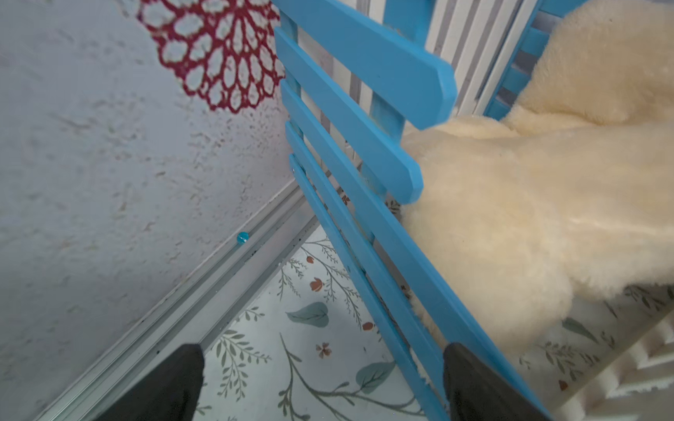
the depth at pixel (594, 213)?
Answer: Around 0.143 m
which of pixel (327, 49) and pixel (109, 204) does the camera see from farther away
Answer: Pixel (109, 204)
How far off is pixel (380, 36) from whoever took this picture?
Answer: Around 0.095 m
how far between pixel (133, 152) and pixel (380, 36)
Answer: Around 0.199 m
